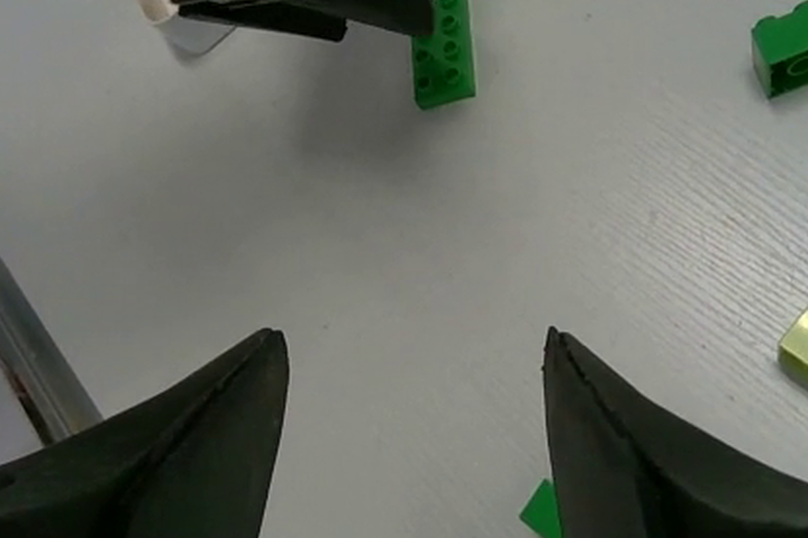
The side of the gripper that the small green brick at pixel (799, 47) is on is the right.
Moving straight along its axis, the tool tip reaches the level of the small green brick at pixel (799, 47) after 182 millimeters.
